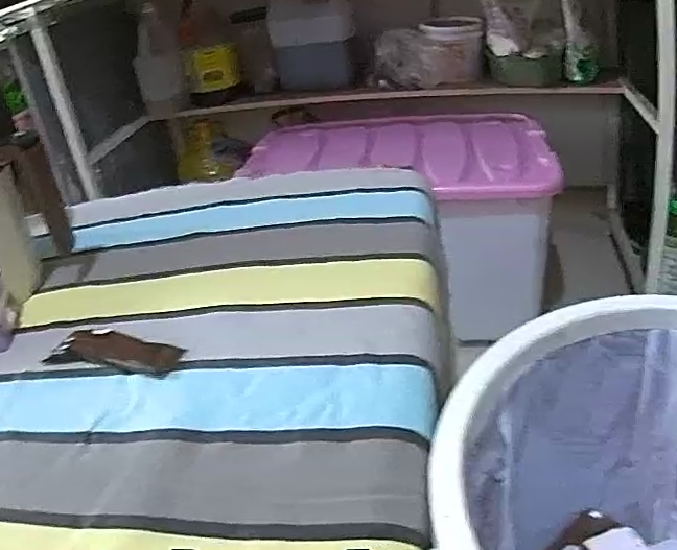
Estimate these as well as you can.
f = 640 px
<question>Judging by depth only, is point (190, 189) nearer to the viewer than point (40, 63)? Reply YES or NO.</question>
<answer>YES</answer>
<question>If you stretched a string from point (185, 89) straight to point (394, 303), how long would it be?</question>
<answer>About 110.0 cm apart.</answer>
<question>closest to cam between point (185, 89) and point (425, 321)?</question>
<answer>Point (425, 321) sits closer.</answer>
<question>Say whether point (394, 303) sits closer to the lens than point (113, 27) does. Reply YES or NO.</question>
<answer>YES</answer>
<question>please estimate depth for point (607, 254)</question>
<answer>134.8 cm or so.</answer>
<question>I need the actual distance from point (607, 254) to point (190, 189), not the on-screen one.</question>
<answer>About 108.0 cm apart.</answer>
